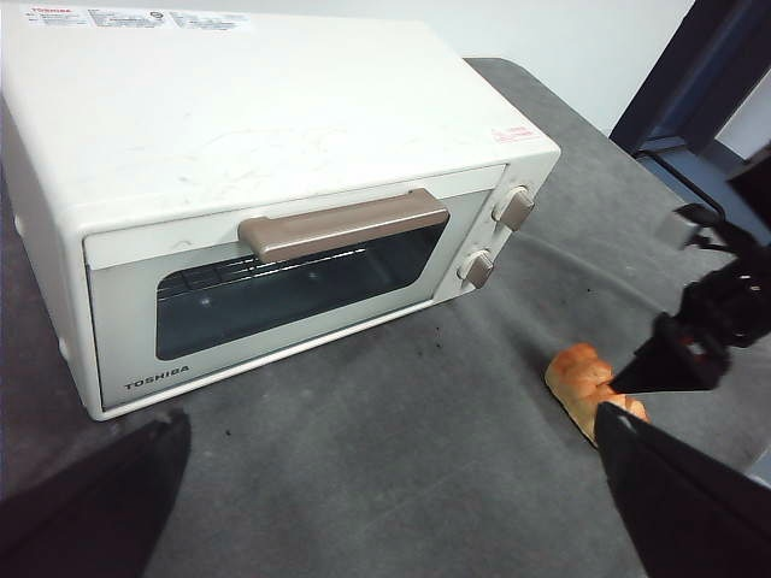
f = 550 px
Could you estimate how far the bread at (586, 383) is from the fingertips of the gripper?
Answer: Approximately 41.4 centimetres.
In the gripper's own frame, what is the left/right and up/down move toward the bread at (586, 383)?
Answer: Right 17.2 centimetres, down 18.2 centimetres.
